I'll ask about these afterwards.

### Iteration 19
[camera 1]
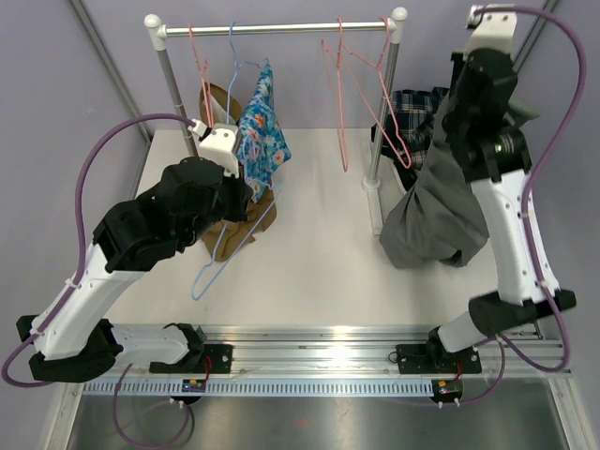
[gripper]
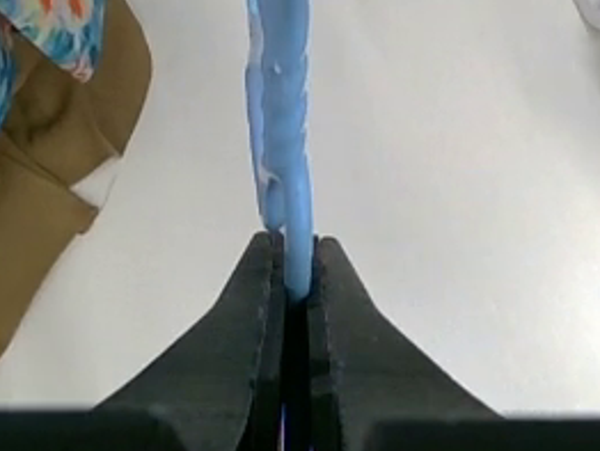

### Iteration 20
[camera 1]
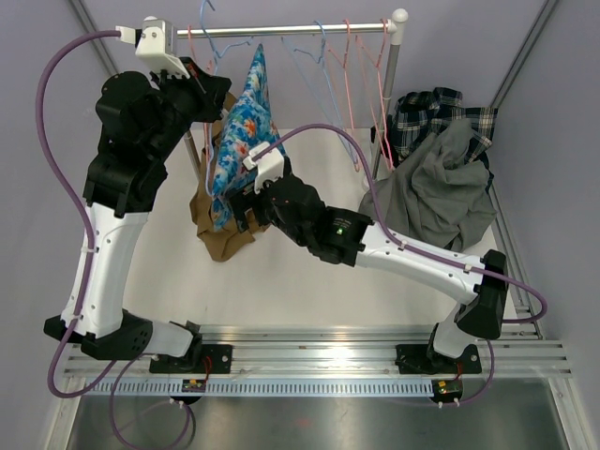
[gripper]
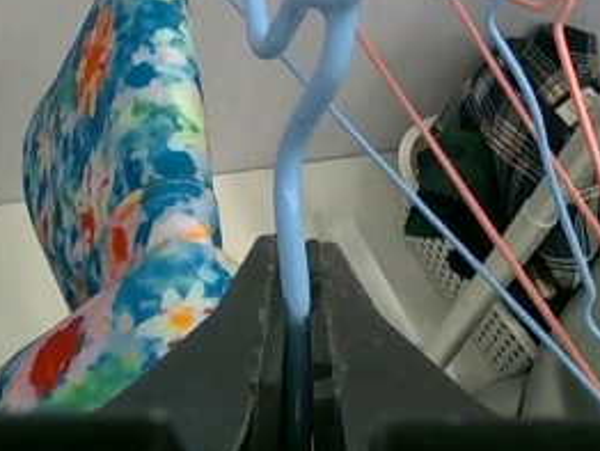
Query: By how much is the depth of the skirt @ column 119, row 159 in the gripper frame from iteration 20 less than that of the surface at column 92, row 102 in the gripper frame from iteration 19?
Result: 27 centimeters.
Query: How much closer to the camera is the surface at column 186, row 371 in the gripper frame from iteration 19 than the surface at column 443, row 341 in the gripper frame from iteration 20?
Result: 62 centimeters.
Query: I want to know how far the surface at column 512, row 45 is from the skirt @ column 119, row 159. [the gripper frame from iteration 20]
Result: 65 centimeters.
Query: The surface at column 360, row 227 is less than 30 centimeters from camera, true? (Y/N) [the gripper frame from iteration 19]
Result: N.
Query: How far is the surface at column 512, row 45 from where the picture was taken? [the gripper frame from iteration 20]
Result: 84 centimeters.
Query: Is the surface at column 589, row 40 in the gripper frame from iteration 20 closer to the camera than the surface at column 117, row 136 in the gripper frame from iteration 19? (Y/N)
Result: N.
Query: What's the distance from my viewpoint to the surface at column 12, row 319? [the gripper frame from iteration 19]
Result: 52 centimeters.
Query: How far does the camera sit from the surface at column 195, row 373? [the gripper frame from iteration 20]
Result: 9 centimeters.
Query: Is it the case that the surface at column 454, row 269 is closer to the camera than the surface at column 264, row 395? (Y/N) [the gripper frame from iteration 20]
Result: N.
